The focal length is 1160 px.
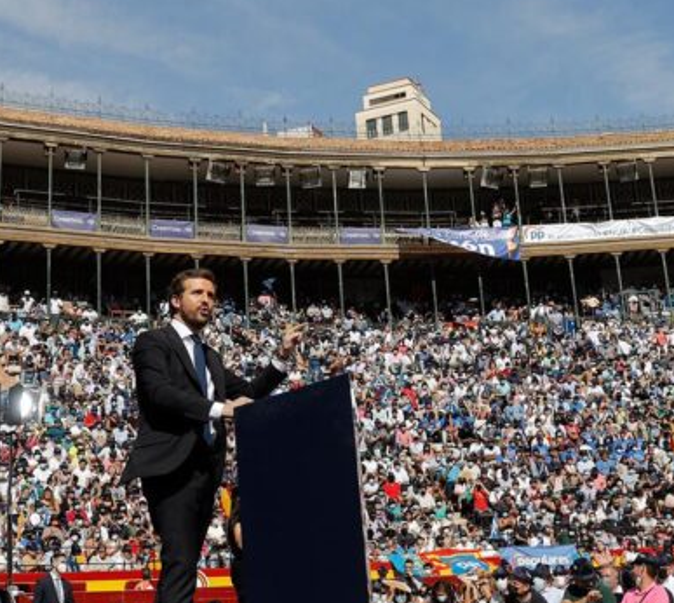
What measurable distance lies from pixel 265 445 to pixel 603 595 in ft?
21.8

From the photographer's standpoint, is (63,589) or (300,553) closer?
(300,553)

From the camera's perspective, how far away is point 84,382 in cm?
3000

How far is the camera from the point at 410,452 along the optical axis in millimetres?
28661

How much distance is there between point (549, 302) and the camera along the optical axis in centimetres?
4201

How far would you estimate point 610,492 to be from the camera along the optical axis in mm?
25774

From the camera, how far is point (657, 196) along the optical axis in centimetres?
4481

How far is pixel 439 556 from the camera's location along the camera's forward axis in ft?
73.7

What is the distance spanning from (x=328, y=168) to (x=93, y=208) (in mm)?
8452

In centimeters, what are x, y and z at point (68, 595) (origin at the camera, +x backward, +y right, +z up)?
(-1462, -333, -362)

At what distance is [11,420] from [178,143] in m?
26.5

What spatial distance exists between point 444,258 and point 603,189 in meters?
7.49

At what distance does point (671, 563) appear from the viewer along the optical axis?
13225 mm

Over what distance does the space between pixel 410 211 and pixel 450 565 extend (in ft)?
78.0

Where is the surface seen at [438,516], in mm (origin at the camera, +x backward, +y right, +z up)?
(-25274, 2141, -4552)

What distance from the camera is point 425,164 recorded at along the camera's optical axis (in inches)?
1647

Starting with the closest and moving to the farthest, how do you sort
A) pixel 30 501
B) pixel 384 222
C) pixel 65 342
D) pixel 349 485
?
1. pixel 349 485
2. pixel 30 501
3. pixel 65 342
4. pixel 384 222

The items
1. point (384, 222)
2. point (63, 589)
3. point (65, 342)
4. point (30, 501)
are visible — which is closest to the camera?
point (63, 589)

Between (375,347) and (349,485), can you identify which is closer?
(349,485)

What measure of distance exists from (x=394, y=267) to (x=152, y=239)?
9238 mm

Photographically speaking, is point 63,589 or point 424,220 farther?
point 424,220

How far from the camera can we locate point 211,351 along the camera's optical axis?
5727 millimetres

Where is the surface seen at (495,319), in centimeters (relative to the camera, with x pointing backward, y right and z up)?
(-3925, 531, -58)
